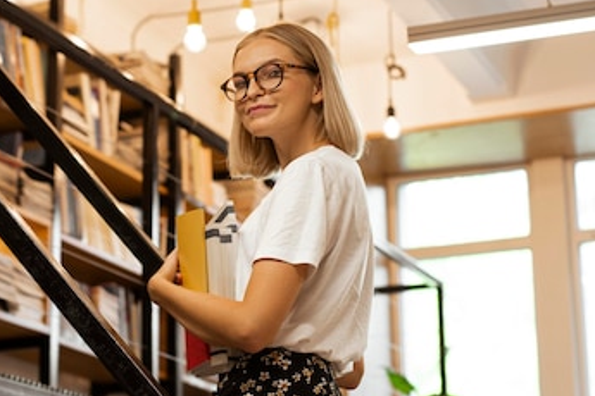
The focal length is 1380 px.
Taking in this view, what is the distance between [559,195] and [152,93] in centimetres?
458

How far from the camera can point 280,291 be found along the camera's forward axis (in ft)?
5.07

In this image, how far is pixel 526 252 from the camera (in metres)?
8.65

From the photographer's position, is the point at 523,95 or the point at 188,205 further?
the point at 523,95

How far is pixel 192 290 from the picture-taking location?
5.50 feet

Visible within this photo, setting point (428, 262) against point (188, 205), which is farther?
point (428, 262)

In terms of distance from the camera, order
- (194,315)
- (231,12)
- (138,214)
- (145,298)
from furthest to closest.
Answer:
(231,12)
(138,214)
(145,298)
(194,315)

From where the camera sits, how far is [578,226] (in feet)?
28.2

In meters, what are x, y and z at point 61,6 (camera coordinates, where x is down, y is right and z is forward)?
(-0.77, -0.95, 5.47)

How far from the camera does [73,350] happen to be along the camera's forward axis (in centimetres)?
514

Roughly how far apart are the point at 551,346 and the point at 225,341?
7.06 metres

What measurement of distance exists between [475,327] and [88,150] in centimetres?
395

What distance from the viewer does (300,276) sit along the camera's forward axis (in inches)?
62.0

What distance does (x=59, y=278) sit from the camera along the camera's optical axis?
5.95 ft

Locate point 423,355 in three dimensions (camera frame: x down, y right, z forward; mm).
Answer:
(1003, 798, 8854)

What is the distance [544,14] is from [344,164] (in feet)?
11.0

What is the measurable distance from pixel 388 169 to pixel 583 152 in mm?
1228

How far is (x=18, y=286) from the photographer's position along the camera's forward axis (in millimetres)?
4560

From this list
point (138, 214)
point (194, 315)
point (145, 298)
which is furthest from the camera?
point (138, 214)

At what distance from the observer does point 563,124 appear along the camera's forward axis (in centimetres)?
807

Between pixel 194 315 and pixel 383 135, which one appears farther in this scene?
pixel 383 135

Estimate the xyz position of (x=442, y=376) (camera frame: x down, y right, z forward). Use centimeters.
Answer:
(85, 69, 665)

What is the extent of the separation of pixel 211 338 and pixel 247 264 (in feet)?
0.47
